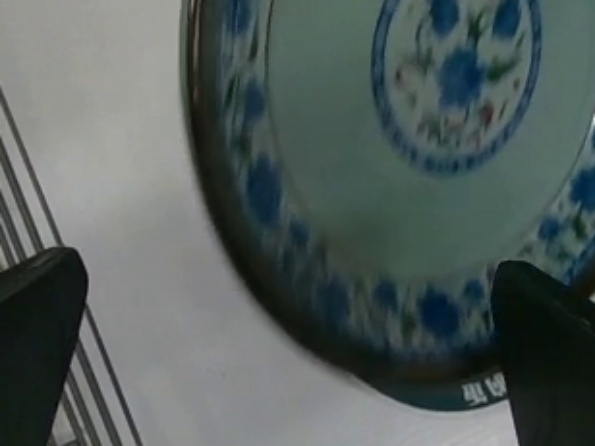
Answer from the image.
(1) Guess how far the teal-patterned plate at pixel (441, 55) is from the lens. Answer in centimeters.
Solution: About 15.9 cm.
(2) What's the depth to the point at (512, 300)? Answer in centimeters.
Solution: About 13.7 cm.
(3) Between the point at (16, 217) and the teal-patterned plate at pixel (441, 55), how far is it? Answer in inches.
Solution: About 10.2 in.
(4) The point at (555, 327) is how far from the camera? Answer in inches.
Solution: About 4.5 in.
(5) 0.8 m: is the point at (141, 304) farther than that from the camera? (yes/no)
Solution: No.
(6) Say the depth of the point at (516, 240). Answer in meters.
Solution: About 0.181 m.
